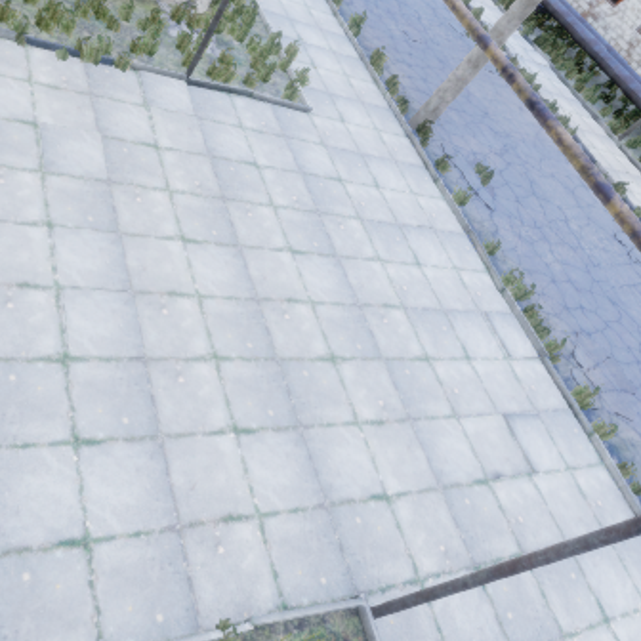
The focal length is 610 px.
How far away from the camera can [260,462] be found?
7.52 metres

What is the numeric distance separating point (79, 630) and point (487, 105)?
18079mm

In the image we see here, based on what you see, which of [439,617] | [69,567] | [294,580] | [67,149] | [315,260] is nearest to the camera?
[69,567]

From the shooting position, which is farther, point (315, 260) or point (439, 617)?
point (315, 260)

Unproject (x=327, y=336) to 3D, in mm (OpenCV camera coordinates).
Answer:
(27, 214, 9438)

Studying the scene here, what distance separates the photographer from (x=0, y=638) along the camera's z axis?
501 cm

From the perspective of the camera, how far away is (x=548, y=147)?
65.0ft

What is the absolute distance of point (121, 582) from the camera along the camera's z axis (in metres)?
5.84

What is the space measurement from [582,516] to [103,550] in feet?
24.9

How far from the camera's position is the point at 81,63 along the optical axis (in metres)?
9.70

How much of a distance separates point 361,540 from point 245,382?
2332 millimetres

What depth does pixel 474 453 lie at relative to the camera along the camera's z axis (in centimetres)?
987

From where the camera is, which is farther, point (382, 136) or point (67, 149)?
point (382, 136)

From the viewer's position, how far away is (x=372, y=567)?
7682 millimetres

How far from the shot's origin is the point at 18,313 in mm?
6607

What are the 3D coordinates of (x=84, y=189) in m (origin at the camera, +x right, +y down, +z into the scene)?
(-3.40, -1.88, 8.21)

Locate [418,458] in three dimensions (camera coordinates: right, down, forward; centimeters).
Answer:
(127, 189, 913)

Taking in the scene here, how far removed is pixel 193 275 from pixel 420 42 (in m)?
14.4

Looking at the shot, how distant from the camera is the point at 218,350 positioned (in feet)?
26.5

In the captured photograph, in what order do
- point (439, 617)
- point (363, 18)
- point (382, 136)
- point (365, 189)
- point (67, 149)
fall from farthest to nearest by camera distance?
1. point (363, 18)
2. point (382, 136)
3. point (365, 189)
4. point (67, 149)
5. point (439, 617)

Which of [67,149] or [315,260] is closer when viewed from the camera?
[67,149]

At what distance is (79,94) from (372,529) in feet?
25.7

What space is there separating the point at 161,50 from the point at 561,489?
10.4 meters
